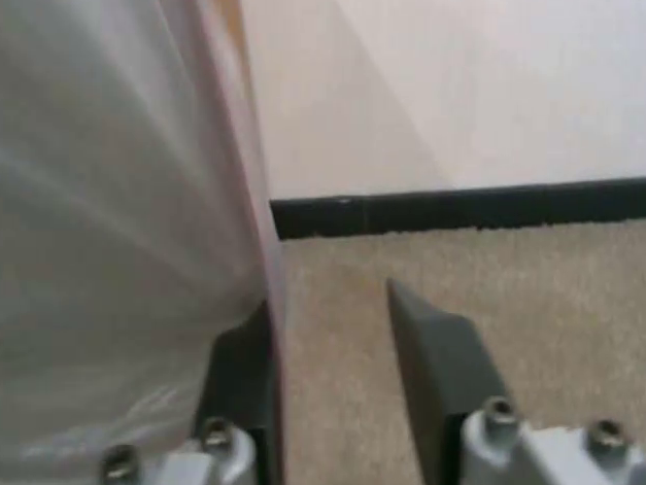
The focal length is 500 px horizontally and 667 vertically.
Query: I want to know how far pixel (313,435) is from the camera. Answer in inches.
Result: 22.0
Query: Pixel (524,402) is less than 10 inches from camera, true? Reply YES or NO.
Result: NO
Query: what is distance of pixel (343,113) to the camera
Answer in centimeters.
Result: 71.2
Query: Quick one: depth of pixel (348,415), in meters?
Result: 0.571
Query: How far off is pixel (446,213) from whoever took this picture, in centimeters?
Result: 75.2
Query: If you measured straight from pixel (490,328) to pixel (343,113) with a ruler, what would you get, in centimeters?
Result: 29.4
